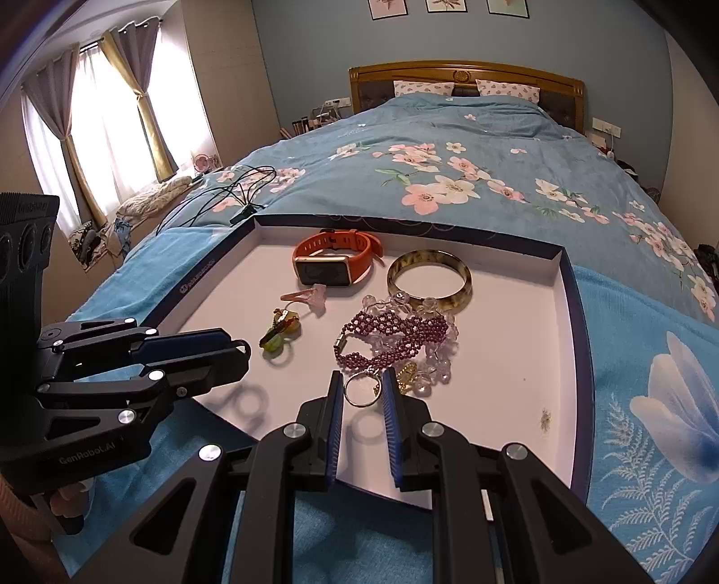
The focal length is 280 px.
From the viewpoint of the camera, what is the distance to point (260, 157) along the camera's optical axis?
987 millimetres

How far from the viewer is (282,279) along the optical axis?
230 millimetres

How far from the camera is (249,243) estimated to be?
0.271 metres

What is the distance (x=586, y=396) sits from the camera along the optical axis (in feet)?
0.315

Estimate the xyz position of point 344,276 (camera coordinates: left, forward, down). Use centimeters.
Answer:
(1.2, 20.0, -2.6)

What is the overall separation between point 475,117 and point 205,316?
161.6cm

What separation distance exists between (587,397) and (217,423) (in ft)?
0.671

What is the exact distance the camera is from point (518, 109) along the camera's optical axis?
1.094 meters

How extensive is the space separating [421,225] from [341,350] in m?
0.117

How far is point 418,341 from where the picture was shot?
0.495 feet

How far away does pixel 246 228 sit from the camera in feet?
0.868

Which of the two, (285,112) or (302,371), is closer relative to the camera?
(302,371)

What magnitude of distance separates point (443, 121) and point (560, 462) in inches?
49.57

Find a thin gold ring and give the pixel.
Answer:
(362,390)

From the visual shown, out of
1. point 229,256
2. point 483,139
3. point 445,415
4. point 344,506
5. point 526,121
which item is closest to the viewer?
point 344,506

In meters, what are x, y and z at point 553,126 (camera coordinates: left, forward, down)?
(-1.105, 1.025, -1.064)

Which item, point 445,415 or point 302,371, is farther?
point 302,371

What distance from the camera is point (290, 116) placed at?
2.191m
